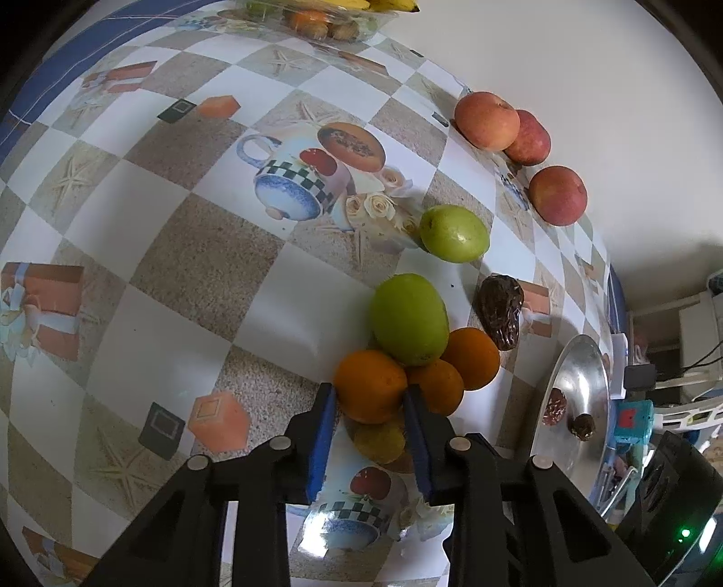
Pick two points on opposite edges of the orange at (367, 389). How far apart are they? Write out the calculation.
Actual span ≈ 3.4 cm
Endpoints: (357, 420), (380, 351)
Apparent span = √((380 - 357)² + (420 - 351)²) = 73 px
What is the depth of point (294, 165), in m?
0.15
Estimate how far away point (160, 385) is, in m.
0.10
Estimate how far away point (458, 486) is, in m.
0.06
